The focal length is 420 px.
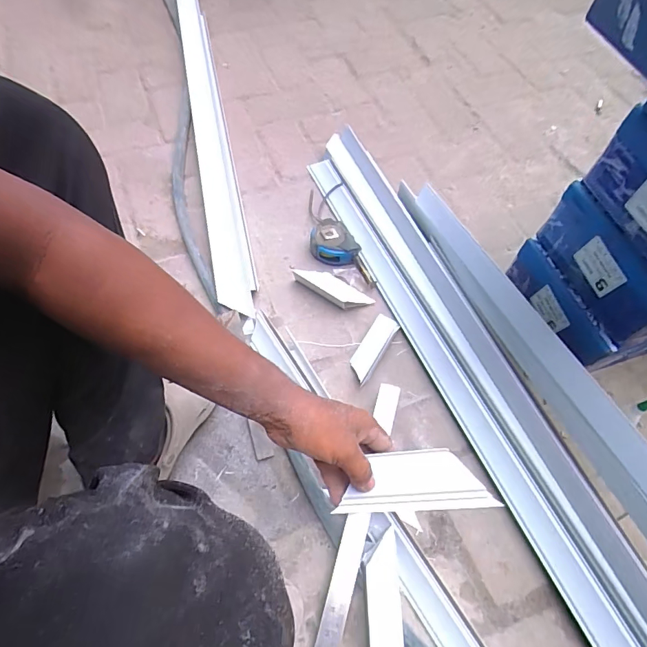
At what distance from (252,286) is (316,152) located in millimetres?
411

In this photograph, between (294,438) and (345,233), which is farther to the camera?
(345,233)

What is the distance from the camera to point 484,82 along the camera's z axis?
1.179 meters

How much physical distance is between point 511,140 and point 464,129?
117 millimetres

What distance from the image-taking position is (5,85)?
358 mm

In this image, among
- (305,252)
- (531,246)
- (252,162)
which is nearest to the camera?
(531,246)

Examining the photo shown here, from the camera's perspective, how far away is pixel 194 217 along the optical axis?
2.870 ft

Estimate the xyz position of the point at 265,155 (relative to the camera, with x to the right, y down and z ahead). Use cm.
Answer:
(-13.4, -38.9, 98.5)

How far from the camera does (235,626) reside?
6.83 inches

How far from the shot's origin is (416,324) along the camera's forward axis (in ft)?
2.724

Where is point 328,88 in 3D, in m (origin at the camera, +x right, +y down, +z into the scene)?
(0.013, -0.613, 1.116)

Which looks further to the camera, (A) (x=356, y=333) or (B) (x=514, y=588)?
(A) (x=356, y=333)

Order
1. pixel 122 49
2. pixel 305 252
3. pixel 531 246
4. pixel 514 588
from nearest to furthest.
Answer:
pixel 514 588 < pixel 531 246 < pixel 305 252 < pixel 122 49

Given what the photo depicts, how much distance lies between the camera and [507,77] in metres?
1.195

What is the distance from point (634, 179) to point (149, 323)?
0.592 meters

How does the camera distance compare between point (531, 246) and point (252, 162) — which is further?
point (252, 162)

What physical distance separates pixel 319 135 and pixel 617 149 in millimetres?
648

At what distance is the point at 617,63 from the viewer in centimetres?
114.8

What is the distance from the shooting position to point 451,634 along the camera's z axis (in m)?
0.541

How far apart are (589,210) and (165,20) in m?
1.308

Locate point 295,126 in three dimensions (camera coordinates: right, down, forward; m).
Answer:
(-0.068, -0.478, 1.039)

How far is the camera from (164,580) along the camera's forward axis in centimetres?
16.3

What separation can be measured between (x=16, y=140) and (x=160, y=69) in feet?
2.995
